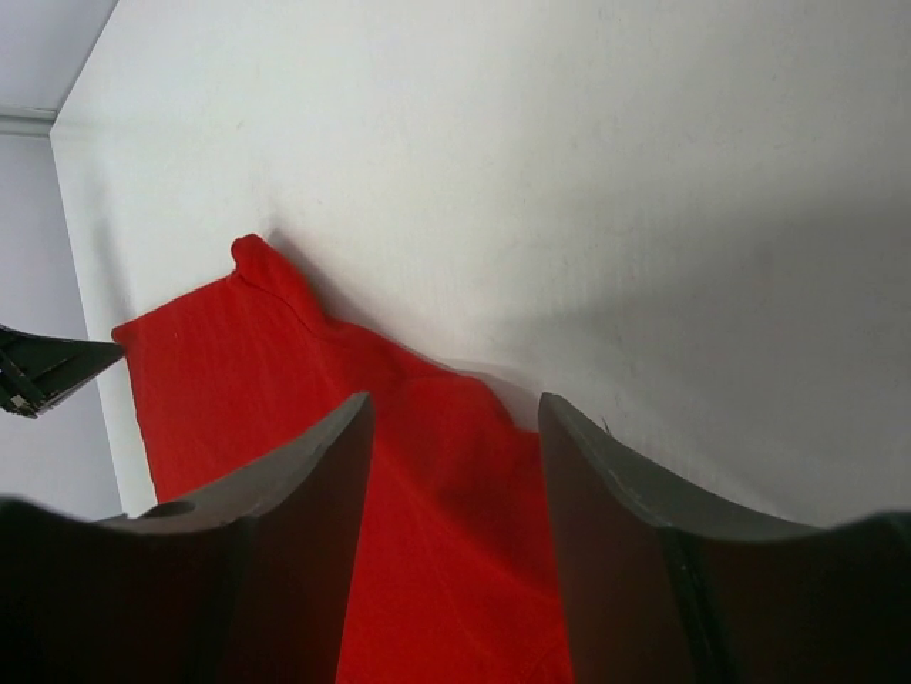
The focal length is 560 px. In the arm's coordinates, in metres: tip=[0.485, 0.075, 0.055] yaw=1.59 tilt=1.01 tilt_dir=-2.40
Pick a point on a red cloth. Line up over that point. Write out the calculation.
Red cloth: pixel (229, 371)
Where the gripper would land: (549, 386)
Error right in the image ≈ -0.265 m
Error up in the image ≈ -0.040 m (measured parallel to the ground, though from here the point appears above the landing spot)
Image right, in the arm's axes = (cos(yaw), sin(yaw)) = (cos(1.59), sin(1.59)) = (-0.019, 1.000)
Image up, in the arm's axes = (-sin(yaw), cos(yaw)) = (-1.000, -0.019)
Move = error right * image right + error up * image up = -0.265 * (-0.019, 1.000) + (-0.040) * (-1.000, -0.019) = (0.045, -0.264) m
Goal = tip + move = (0.485, 0.075) + (0.045, -0.264) = (0.530, -0.189) m
Length of the move = sqrt(0.045^2 + (-0.264)^2) = 0.268 m
Lined up to begin with (within 0.02 m)? 0.268 >= 0.02, so no
